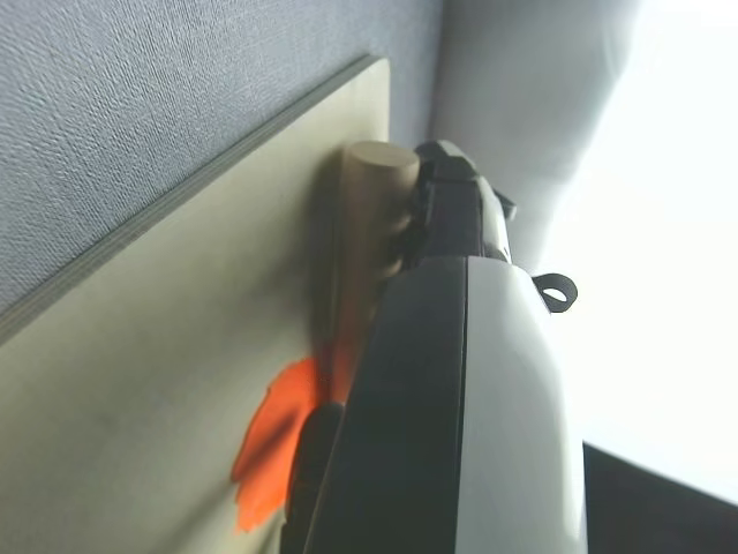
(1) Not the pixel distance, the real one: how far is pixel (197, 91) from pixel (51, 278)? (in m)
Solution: 0.049 metres.
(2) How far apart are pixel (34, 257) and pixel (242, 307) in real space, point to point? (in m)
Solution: 0.055 metres.
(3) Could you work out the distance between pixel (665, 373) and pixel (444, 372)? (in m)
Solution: 0.396 metres.
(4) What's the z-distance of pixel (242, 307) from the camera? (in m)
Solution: 0.115 metres.
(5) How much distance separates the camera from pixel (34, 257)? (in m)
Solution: 0.063 metres.
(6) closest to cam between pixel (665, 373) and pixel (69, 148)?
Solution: Pixel (69, 148).
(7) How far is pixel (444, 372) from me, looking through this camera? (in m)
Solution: 0.061 metres.
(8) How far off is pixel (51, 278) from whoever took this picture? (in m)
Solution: 0.066 metres.
